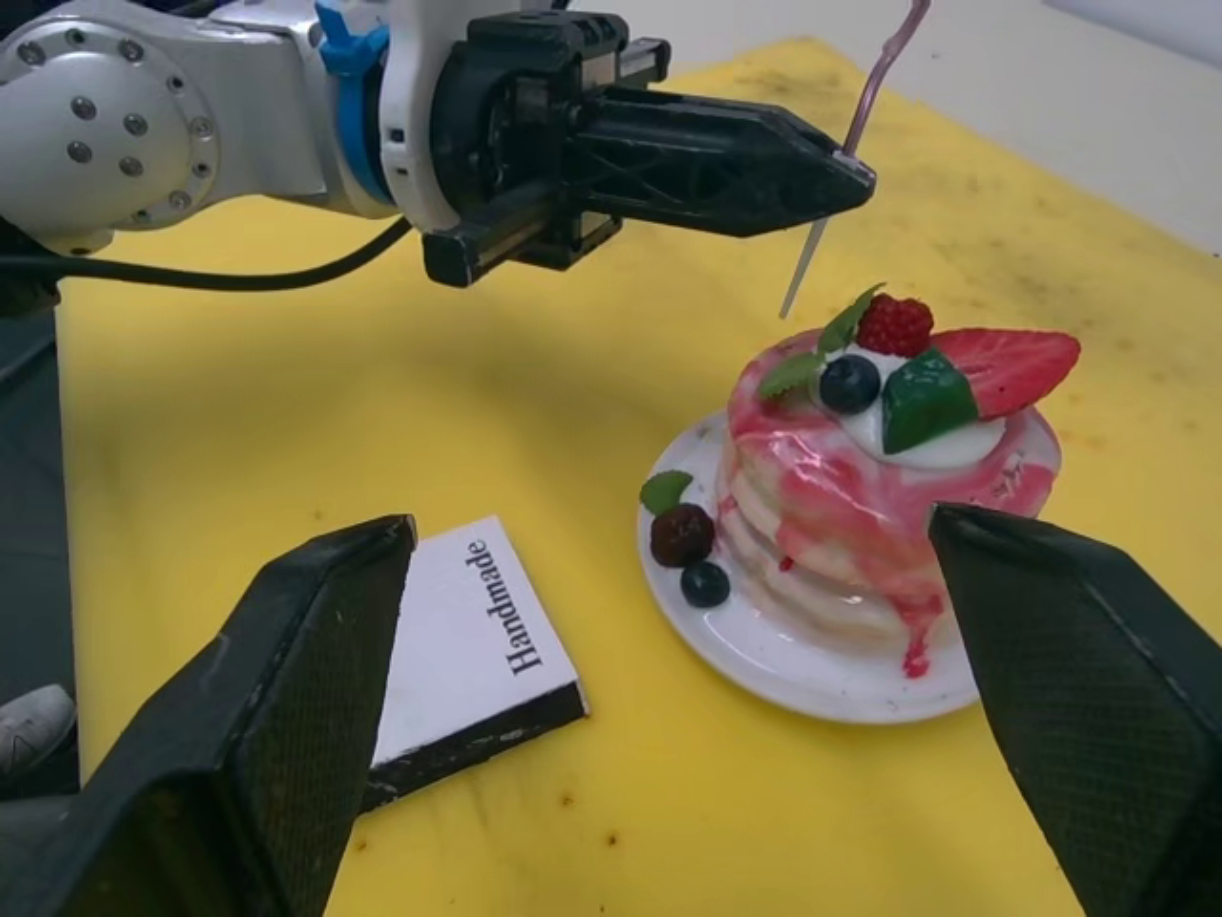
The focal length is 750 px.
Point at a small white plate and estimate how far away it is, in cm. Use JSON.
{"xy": [821, 682], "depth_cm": 19.9}
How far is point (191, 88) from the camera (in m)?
0.20
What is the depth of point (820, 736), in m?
0.21
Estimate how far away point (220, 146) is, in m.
0.22
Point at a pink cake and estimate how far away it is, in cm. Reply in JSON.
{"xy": [829, 491], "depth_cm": 17.3}
